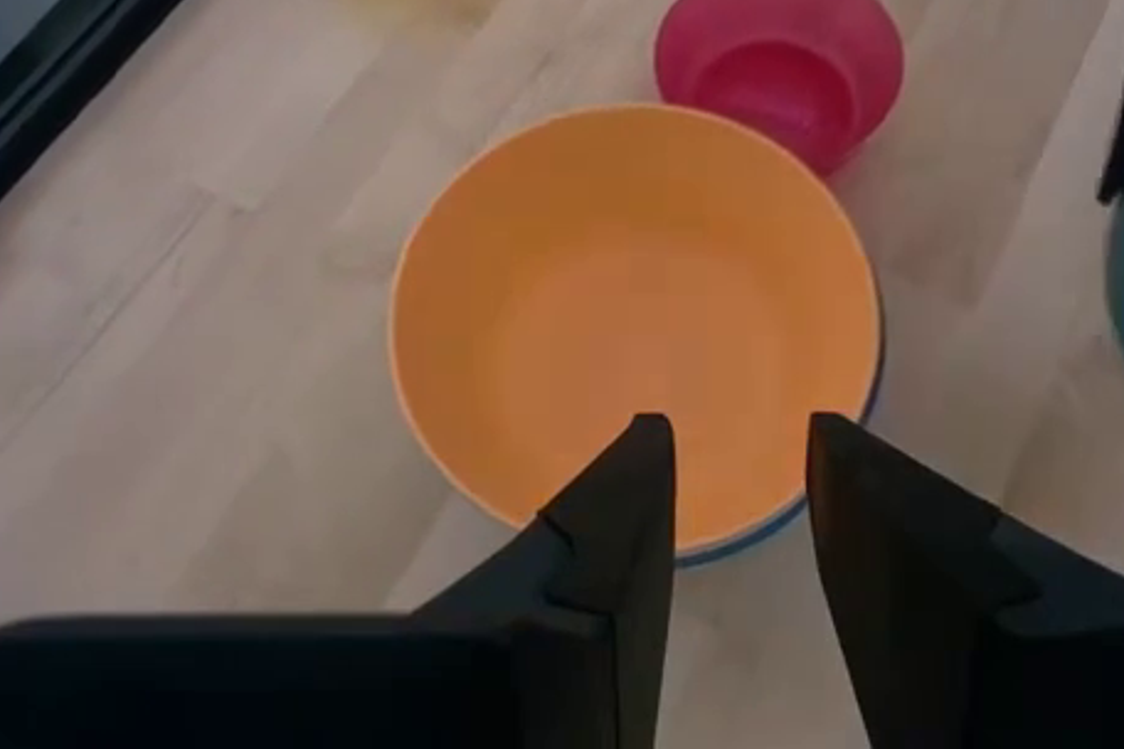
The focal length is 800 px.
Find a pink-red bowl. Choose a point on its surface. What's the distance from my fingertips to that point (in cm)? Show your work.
Where the fingertips would meet: pixel (747, 452), depth ≈ 11.0 cm
Pink-red bowl: pixel (780, 45), depth ≈ 43.7 cm
Forward = object depth - fingertip depth = 43.7 - 11.0 = 32.7 cm
Right of the fingertips ≈ 4.8 cm
Down from the fingertips ≈ -16.6 cm
Straight-line distance = √(forward² + right² + down²) = √(32.7² + 4.8² + (-16.6)²) = 37.0 cm
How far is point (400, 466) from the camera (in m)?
0.37
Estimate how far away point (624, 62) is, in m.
0.44
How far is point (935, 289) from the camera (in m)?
0.39
